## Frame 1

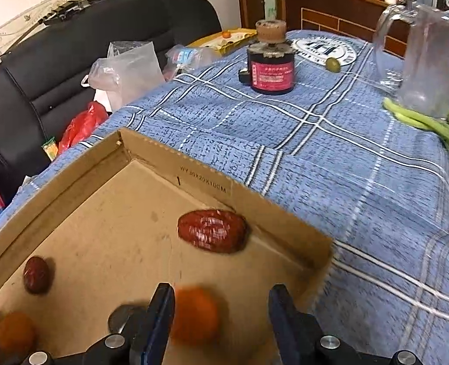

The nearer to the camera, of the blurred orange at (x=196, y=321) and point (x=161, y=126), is the blurred orange at (x=196, y=321).
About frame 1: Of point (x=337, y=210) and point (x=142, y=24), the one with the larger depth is point (x=142, y=24).
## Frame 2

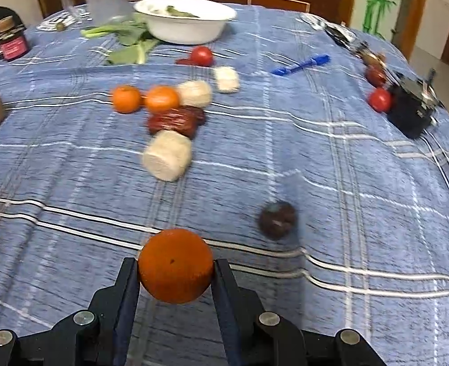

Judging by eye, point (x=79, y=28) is 0.452 metres from the camera.
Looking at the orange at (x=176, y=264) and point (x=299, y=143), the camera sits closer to the orange at (x=176, y=264).
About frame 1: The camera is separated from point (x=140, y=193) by 0.220 metres.
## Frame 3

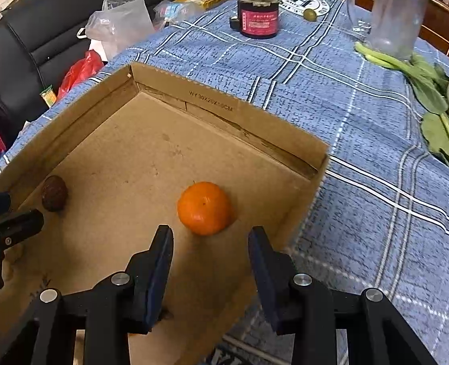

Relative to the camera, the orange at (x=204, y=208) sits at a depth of 0.144 metres.
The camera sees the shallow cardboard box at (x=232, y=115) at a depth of 0.183 metres.
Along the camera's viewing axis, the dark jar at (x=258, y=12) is 0.260 metres out.
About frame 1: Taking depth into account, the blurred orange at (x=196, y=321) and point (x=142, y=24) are 1.111 metres apart.
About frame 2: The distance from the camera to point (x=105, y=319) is 0.068 metres.
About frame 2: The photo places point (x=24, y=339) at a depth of 0.055 metres.
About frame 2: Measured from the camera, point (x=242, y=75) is 0.315 metres away.
